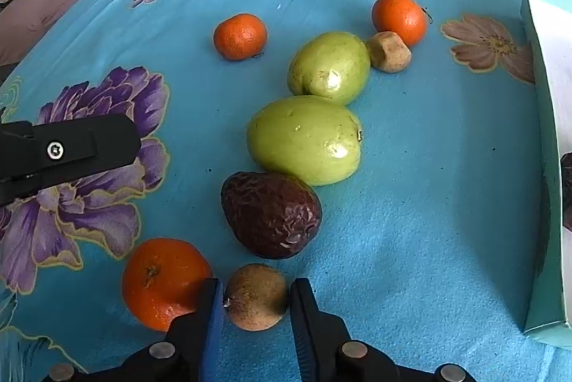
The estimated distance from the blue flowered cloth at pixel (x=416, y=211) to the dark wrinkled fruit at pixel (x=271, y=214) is 6.2 cm.
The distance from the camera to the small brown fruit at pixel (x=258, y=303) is 11.5 cm.
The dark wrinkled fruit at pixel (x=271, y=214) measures 3.9 cm across.
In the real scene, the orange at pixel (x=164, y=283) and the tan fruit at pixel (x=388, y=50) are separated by 15.8 cm, point to point.
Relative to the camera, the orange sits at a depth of 11.7 cm.
